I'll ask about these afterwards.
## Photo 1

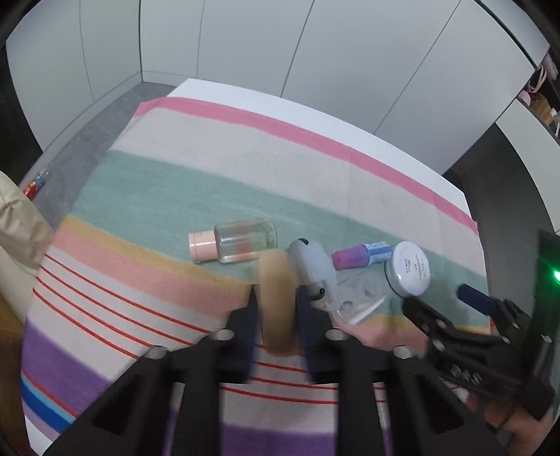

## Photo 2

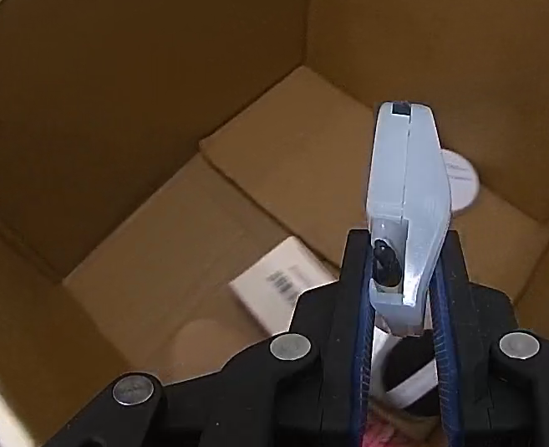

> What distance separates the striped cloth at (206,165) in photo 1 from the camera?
Approximately 19.6 cm.
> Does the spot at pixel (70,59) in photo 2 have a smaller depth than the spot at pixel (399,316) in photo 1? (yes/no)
No.
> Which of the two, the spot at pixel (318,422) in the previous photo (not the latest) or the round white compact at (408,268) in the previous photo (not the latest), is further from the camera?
The round white compact at (408,268) in the previous photo (not the latest).
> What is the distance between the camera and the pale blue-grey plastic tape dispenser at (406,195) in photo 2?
Approximately 10.6 cm.
